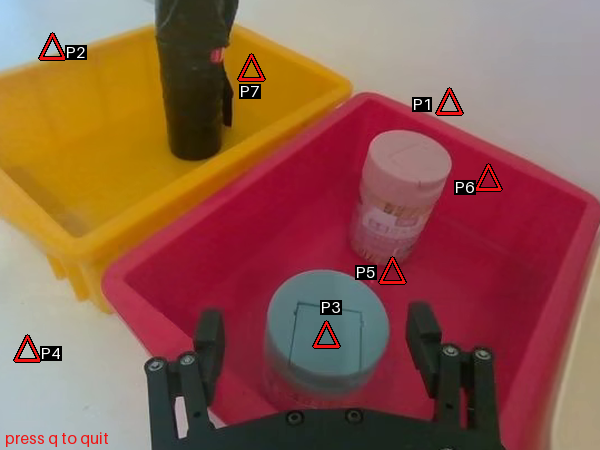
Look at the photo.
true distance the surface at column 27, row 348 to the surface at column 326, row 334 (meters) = 0.177
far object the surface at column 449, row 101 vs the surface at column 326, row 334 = surface at column 449, row 101
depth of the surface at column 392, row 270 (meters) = 0.302
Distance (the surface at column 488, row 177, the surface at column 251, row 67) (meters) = 0.216
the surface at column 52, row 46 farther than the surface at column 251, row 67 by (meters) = 0.074
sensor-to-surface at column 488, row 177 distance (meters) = 0.300
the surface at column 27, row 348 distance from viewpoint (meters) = 0.240
